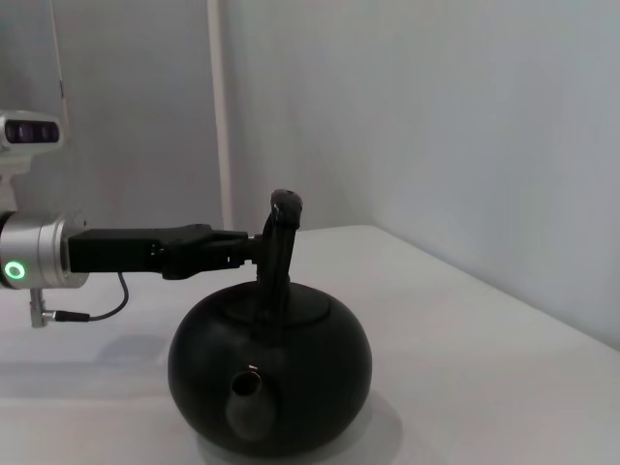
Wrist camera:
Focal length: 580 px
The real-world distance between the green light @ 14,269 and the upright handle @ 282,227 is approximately 19 centimetres.
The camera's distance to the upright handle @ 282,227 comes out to 37 centimetres.
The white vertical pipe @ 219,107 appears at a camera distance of 140 centimetres.
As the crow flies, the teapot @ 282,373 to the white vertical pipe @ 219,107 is 116 centimetres.
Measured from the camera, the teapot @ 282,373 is 33 centimetres away.
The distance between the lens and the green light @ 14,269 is 40 centimetres.
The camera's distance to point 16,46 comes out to 130 centimetres.
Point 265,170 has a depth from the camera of 125 centimetres.
